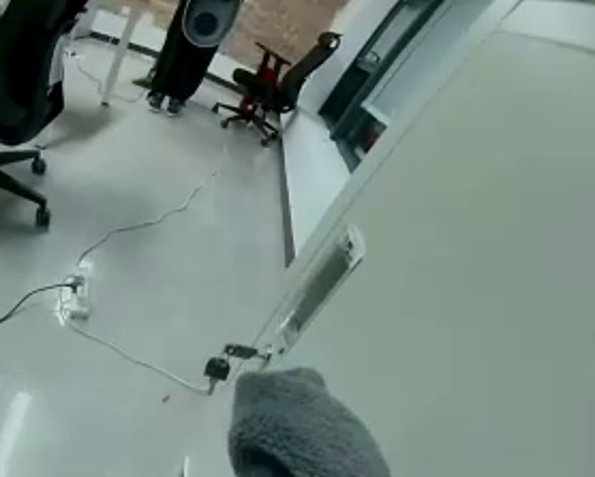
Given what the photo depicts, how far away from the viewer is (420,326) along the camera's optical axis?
111mm

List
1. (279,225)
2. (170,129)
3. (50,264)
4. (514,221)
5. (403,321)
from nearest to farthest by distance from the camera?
(514,221) < (403,321) < (50,264) < (279,225) < (170,129)

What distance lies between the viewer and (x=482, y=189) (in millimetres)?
116

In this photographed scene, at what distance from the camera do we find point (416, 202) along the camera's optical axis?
15.4 centimetres

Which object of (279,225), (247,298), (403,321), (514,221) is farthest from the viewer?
(279,225)

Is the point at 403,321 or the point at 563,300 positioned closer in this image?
the point at 563,300

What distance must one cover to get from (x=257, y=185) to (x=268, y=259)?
30.76 inches

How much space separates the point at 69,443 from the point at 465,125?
35.55 inches

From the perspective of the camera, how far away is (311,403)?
0.084 meters

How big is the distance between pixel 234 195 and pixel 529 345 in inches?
75.54

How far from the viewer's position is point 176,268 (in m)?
1.229

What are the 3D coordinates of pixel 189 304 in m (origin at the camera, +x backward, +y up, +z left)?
(-1.113, -0.217, 0.384)

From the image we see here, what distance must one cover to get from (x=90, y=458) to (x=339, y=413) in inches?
32.25

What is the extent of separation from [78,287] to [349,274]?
99.3 cm

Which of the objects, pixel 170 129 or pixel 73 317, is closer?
pixel 73 317

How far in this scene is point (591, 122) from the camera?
0.084m

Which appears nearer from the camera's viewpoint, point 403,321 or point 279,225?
point 403,321

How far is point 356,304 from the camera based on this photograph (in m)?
0.159

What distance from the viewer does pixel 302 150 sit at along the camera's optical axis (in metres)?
2.472

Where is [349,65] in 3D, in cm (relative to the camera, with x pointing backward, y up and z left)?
(-323.3, 172.0, -46.9)

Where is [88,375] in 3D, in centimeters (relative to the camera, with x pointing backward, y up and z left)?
(-73.9, -31.9, 56.9)

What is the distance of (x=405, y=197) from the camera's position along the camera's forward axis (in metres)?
0.164

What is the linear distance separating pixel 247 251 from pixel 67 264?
0.757 meters
